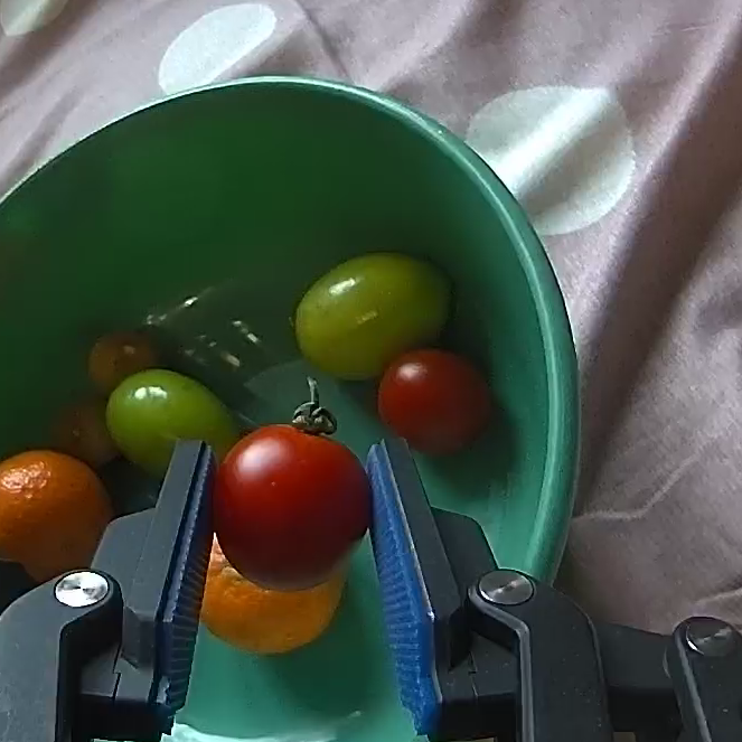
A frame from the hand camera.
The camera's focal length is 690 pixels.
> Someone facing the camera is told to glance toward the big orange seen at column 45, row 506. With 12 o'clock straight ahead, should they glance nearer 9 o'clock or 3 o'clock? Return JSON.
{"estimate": "3 o'clock"}
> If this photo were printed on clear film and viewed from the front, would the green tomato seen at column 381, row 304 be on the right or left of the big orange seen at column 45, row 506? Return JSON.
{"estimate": "right"}
